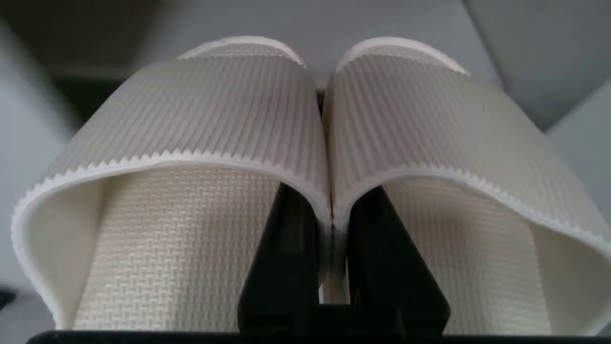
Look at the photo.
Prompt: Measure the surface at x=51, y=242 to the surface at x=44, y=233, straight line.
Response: 0.6cm.

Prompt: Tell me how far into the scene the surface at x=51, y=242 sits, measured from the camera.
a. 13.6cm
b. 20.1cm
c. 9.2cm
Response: a

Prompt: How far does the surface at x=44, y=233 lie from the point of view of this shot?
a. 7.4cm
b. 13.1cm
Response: b

